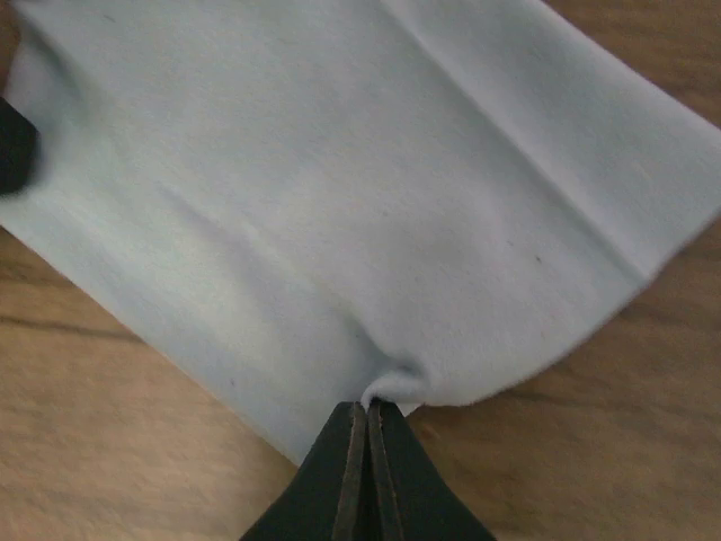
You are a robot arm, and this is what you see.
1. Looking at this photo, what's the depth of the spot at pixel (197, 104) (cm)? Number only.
9.5
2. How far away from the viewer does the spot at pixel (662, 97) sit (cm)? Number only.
8.6
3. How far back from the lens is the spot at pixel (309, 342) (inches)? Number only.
3.8
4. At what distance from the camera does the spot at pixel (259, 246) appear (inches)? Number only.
3.8
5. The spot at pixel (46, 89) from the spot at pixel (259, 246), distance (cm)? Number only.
5.9
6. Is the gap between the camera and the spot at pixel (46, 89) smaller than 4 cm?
No.
